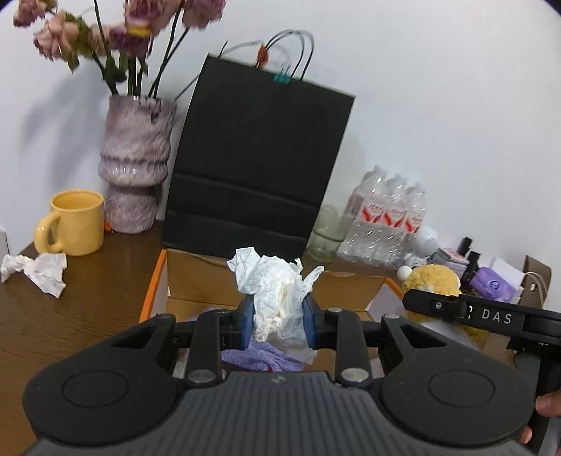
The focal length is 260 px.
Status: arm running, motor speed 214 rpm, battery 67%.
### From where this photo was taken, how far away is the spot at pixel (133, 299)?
Seen from the camera, the spot at pixel (133, 299) lies at a depth of 11.5 inches.

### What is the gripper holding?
A crumpled white tissue or paper

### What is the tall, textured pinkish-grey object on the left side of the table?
A vase

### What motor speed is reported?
214 rpm

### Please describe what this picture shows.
A black gripper holds a crumpled white piece of tissue or paper over an open cardboard box on a brown table, with a yellow mug, a vase of flowers, a black bag and clear bottles behind it, and another black gripper on the right.

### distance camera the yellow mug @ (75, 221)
Relative to the camera, the yellow mug @ (75, 221) sits at a depth of 11.6 inches.

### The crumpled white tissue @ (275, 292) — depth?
The crumpled white tissue @ (275, 292) appears at a camera distance of 5.6 inches.

